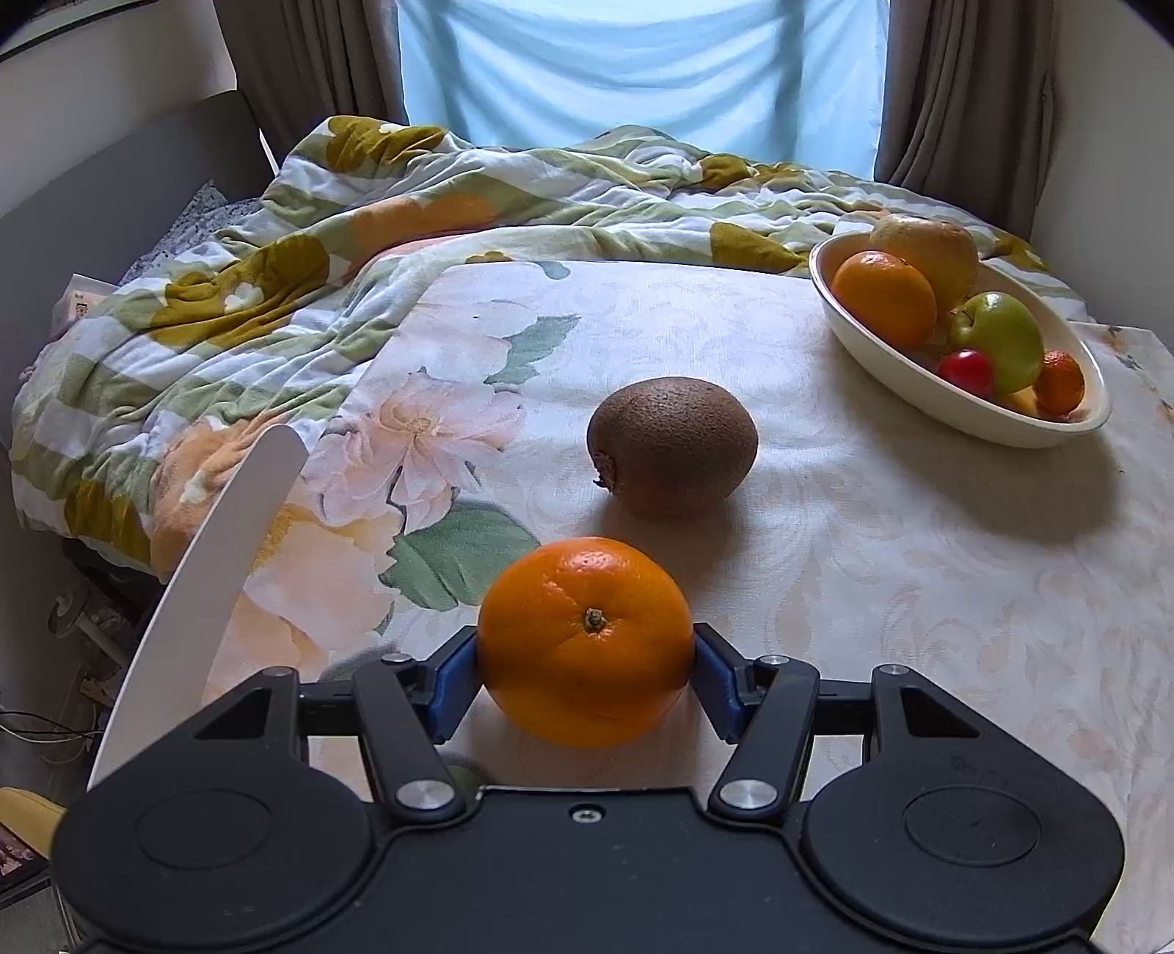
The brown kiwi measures 5.4 cm across.
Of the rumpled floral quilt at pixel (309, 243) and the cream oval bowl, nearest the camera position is the cream oval bowl.
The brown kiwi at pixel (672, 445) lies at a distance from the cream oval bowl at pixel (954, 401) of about 13.3 cm.
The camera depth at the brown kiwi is 17.5 cm.
